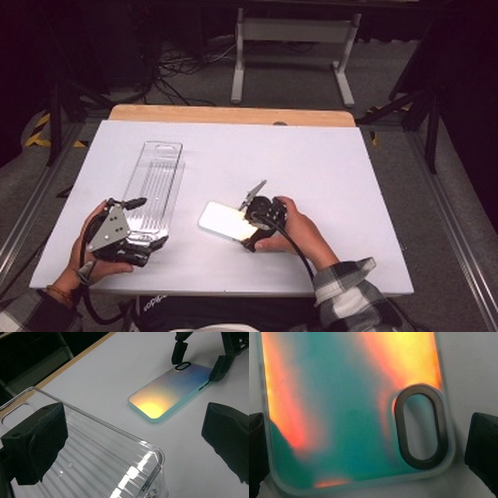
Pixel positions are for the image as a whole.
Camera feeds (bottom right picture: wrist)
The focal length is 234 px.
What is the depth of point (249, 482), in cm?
7.3
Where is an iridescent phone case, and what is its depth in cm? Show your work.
Pixel: (349, 376)
Opposite edges: (263, 390), (441, 370)
Size in pixels = sqrt((441 - 263)^2 + (390 - 370)^2) = 179 px
Actual size ≈ 8.0 cm
Depth = focal length * actual size / size in pixels = 234 * 8.0 / 179 = 10.5 cm
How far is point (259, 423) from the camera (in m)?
0.080
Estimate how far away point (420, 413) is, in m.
0.103
